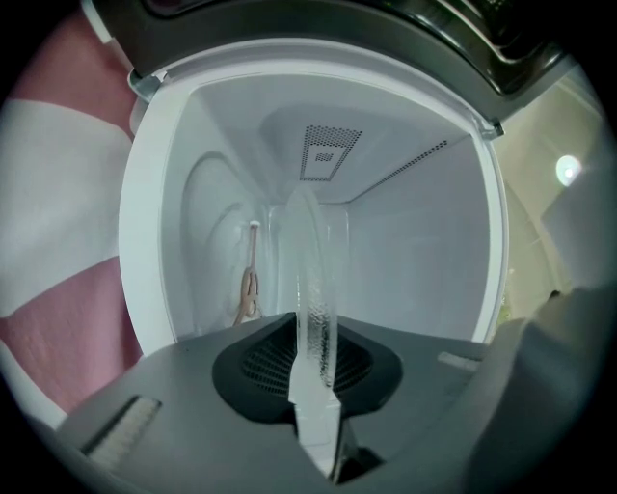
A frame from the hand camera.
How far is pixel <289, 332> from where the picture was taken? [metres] 0.092 m
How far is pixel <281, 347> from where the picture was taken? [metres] 0.082 m
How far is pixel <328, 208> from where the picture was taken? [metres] 0.303 m
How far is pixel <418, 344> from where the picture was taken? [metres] 0.053 m
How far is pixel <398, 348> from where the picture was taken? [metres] 0.054 m
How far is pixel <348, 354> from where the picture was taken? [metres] 0.068 m
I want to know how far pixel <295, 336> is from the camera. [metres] 0.098 m
